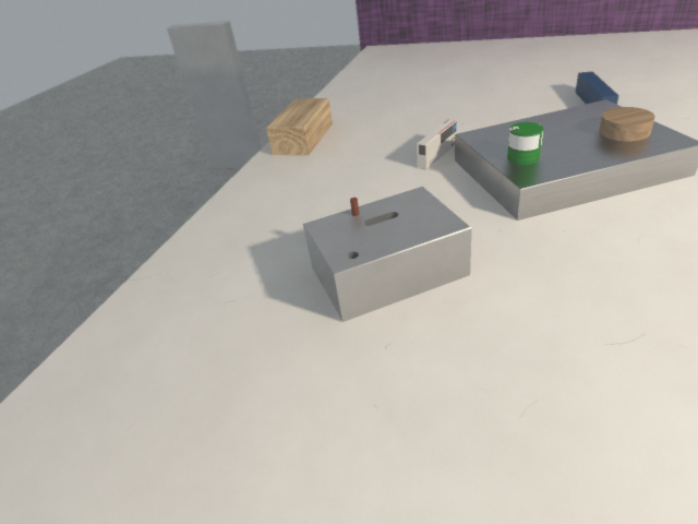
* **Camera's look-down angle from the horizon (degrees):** 37
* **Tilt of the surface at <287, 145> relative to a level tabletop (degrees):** 90
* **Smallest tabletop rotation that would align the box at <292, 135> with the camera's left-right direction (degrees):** 74
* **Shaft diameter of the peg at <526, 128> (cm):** 2.5
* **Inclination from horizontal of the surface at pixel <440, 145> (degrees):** 90
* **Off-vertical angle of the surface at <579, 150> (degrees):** 90
